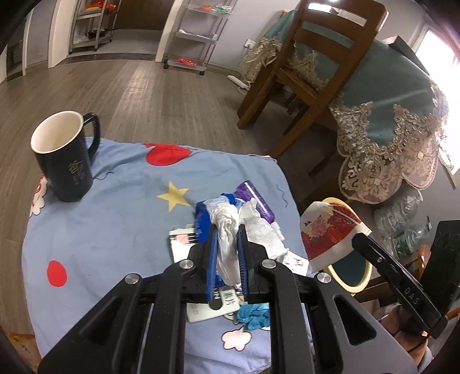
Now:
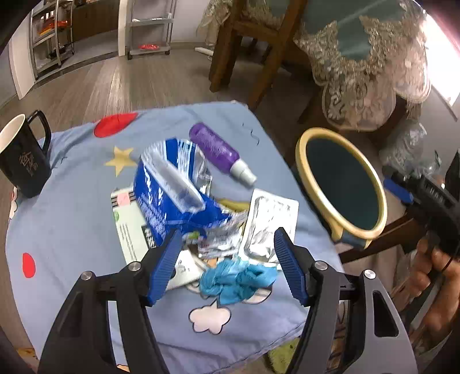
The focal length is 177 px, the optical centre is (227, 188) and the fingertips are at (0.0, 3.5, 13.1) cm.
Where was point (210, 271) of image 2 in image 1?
[246, 305]
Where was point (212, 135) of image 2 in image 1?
[258, 197]
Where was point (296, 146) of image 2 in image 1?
[310, 207]
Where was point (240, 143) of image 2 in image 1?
[273, 204]
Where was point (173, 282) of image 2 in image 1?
[216, 312]
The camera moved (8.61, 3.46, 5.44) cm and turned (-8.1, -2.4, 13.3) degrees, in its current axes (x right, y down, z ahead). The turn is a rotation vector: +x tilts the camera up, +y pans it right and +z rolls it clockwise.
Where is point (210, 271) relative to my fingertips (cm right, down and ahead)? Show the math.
Match in image 1: (246, 305)
Lens distortion: too large to triangulate
Estimated depth ≈ 16.0 cm
Right of the camera ≈ -1.7 cm
Down from the camera ≈ 8.1 cm
From the fingertips = (right, down, depth) - fingertips = (-1.7, 8.1, 16.0) - (0.0, 3.5, 13.1) = (-1.7, 4.6, 2.9) cm
Between the fingers? no
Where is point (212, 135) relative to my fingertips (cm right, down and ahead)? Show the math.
Match in image 1: (258, 197)
Lens distortion: small
Corrected for the turn = (258, 197) rotated by (8.1, 2.4, -13.3) degrees = (264, 164)
Disparity in x = 264 - 212 = 52 px
Pixels from centre = 264 - 227 = 37 px
Depth = (focal length * move right - pixels from centre * move ahead) / disparity = (177 * 8.61 - 37 * 5.44) / 52 = (1523.97 - 201.28) / 52 = 1322.69 / 52 = 25.4 cm
Right of the camera ≈ -2.3 cm
Down from the camera ≈ -7.8 cm
From the fingertips = (right, down, depth) - fingertips = (-2.3, -7.8, 25.4) - (0.0, 3.5, 13.1) = (-2.3, -11.3, 12.3) cm
Between the fingers? no
